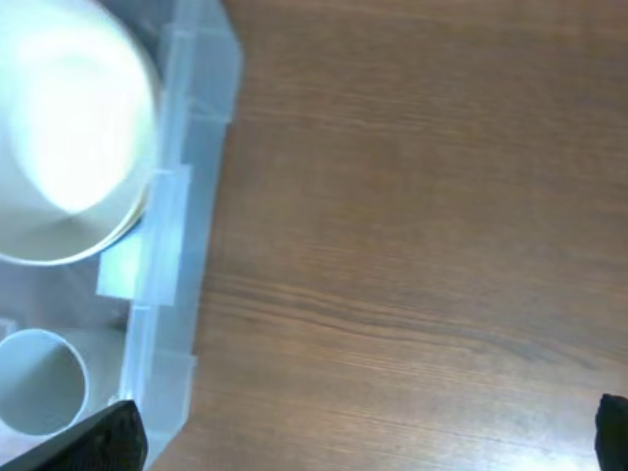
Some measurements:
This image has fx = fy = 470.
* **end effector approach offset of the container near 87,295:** 28.8 centimetres
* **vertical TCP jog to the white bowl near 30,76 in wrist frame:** 4.9 centimetres up
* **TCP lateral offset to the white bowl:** 27.2 centimetres to the left
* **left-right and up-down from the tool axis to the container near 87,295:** 24.5 centimetres to the left and 13.3 centimetres down
